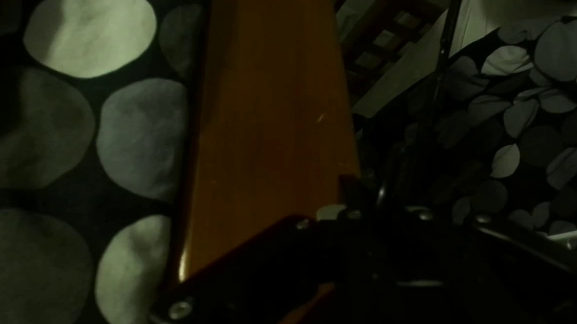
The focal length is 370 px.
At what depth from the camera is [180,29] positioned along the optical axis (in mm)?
160

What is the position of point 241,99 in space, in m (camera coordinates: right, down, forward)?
(-0.022, -0.029, 0.171)

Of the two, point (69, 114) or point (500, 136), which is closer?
point (69, 114)

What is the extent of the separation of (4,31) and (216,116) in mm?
83

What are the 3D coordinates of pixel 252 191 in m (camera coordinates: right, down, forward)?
(-0.015, 0.012, 0.151)

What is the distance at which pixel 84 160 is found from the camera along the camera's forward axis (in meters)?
0.124

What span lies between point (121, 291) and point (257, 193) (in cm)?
6.1

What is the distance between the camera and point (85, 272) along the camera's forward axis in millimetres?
109

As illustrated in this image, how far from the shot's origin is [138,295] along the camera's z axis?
0.114 meters

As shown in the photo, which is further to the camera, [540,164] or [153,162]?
[540,164]

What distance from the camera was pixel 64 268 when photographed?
10.8cm

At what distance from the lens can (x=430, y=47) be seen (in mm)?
1066

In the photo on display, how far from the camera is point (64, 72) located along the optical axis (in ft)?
0.448

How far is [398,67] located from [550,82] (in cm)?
53.9

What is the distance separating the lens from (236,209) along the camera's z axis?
0.144 meters

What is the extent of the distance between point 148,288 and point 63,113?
0.068m

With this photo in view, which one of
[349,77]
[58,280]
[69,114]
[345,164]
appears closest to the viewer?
[58,280]

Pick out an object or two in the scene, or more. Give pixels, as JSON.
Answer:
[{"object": "thin hanger", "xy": [442, 54]}]
